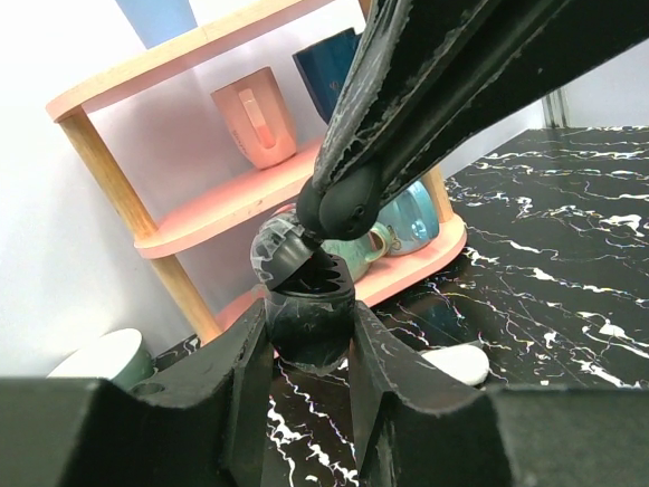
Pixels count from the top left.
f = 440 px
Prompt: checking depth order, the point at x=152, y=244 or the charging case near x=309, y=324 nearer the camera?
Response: The nearer one is the charging case near x=309, y=324.

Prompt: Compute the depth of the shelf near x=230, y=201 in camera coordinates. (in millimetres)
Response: Roughly 497 millimetres.

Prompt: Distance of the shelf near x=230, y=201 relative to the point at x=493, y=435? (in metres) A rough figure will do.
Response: It comes to 0.48 metres.

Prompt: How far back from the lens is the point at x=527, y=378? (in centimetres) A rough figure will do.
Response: The point at x=527, y=378 sits about 37 centimetres away.

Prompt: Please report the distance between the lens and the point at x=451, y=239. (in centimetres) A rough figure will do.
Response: The camera is 57 centimetres from the point at x=451, y=239.

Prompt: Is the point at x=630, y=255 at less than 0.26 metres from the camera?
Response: No.

